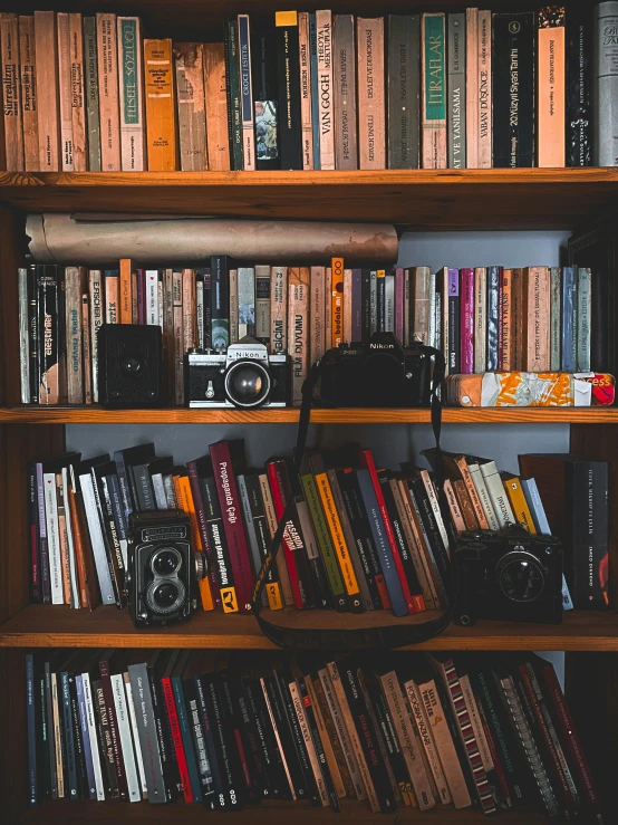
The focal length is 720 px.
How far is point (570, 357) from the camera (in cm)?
102.4
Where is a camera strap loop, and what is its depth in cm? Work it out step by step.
Position in the image: (351, 633)
Endpoints: (338, 649), (425, 347)
Size in pixels = √((425 - 338)² + (649 - 347)²) = 314 px
Actual size ≈ 40.4 cm
Depth = focal length × actual size / size in pixels = 720 × 40.4 / 314 = 92.6 cm
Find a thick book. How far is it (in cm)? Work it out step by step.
Position in the image: (513, 89)
Endpoints: (513, 12), (513, 168)
Size in pixels = 168 - 12 = 156 px
Actual size ≈ 20.3 cm
Depth = focal length × actual size / size in pixels = 720 × 20.3 / 156 = 93.7 cm
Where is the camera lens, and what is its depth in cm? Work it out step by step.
Position in the image: (520, 577)
Endpoints: (504, 556), (536, 598)
Size in pixels = √((536 - 504)² + (598 - 556)²) = 53 px
Actual size ≈ 7.0 cm
Depth = focal length × actual size / size in pixels = 720 × 7.0 / 53 = 95.1 cm
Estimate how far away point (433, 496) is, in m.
1.006
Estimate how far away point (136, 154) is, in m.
0.966
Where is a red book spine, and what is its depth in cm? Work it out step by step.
Position in the image: (232, 524)
Endpoints: (219, 441), (248, 611)
Size in pixels = √((248 - 219)² + (611 - 441)²) = 172 px
Actual size ≈ 24.1 cm
Depth = focal length × actual size / size in pixels = 720 × 24.1 / 172 = 100.9 cm
